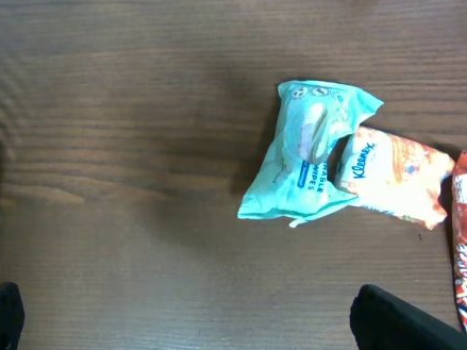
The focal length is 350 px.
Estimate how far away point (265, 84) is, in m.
0.29
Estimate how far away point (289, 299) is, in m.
0.25
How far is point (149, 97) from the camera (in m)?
0.30
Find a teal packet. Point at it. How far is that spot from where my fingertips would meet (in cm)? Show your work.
Where the fingertips would meet: at (180, 304), depth: about 9.5 cm
Teal packet: at (324, 111), depth: about 23.9 cm
Forward = object depth - fingertip depth = 23.9 - 9.5 = 14.4 cm
Right of the fingertips: about 9.9 cm
Down from the fingertips: about -8.3 cm
Distance = sqrt(forward^2 + right^2 + down^2) = sqrt(14.4^2 + 9.9^2 + (-8.3)^2) = 19.3 cm
